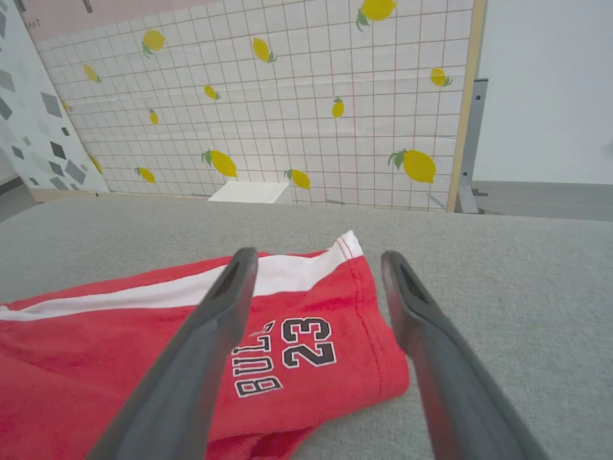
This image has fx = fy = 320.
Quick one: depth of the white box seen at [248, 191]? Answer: 0.938 m
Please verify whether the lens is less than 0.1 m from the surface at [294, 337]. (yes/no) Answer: no
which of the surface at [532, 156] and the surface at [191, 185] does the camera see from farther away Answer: the surface at [191, 185]
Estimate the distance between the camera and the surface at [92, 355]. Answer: 0.204 m
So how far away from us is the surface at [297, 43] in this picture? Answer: 0.722 m
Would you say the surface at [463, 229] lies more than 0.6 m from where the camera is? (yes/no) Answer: no
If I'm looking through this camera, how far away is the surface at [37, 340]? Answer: 0.213 m
